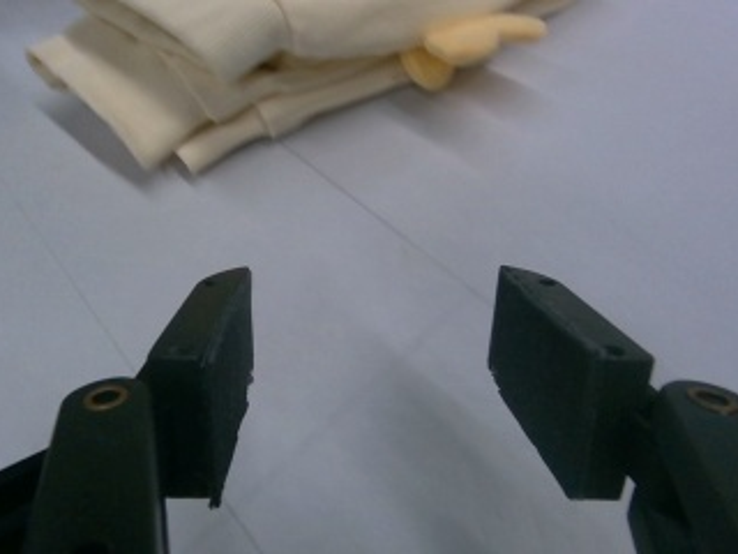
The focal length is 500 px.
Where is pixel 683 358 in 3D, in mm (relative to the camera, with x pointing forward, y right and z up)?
(144, 86, -22)

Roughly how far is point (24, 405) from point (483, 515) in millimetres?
135

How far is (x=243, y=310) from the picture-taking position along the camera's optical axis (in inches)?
3.59

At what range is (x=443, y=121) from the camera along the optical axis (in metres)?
0.199

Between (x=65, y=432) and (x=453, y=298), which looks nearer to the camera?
(x=65, y=432)

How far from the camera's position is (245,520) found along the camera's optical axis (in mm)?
126

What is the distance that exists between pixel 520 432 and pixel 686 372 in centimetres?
4.9

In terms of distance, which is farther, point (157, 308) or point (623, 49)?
point (623, 49)

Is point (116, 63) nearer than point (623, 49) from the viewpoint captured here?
Yes

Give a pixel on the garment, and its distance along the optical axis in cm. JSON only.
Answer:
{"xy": [257, 56], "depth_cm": 16.8}

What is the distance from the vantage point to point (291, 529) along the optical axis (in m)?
0.124

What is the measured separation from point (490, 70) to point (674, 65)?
72 mm

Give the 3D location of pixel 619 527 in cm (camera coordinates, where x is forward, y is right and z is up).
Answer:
(12.2, 5.8, -5.9)

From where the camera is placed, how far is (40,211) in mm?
183

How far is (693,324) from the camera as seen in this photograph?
0.150 metres

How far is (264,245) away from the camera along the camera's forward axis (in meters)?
0.171

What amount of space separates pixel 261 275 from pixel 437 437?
75 mm

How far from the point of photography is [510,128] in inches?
7.68
